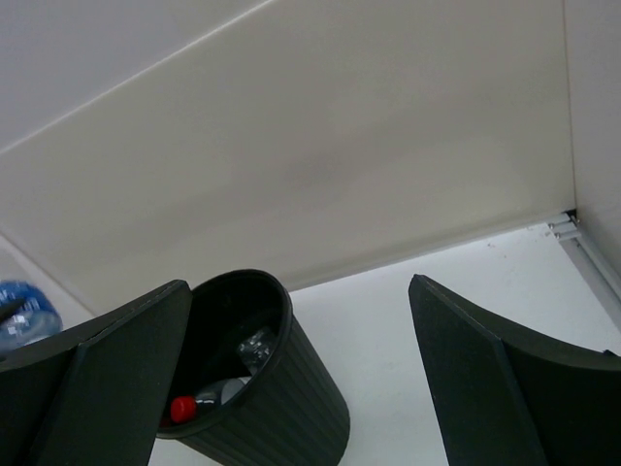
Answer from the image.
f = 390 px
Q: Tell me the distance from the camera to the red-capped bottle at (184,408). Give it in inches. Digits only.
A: 19.2
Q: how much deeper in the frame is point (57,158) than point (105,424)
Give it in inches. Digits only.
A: 26.6
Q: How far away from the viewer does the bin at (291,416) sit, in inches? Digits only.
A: 18.3
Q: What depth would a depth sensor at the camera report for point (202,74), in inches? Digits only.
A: 25.0
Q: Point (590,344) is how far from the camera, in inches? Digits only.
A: 21.1
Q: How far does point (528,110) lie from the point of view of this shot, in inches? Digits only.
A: 24.8
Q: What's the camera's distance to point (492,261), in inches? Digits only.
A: 28.3
